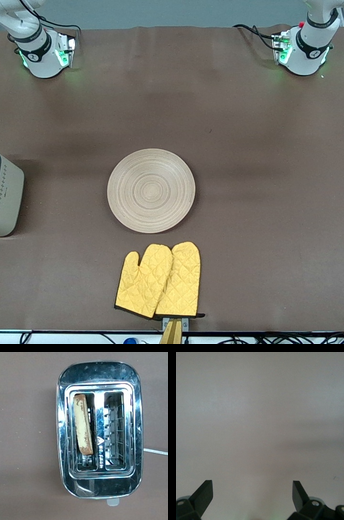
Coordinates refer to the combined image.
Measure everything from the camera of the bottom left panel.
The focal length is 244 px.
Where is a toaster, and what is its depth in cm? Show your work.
Location: (96, 485)
Opposite edges: (97, 361), (101, 498)
Size in the image = sqrt((101 - 97)**2 + (498 - 361)**2) = 137 px
Actual size ~ 24.6 cm
Depth = focal length * actual size / size in the image = 244 * 24.6 / 137 = 43.8 cm
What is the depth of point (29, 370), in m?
0.60
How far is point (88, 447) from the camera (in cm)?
43.4
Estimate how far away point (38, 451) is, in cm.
62.0
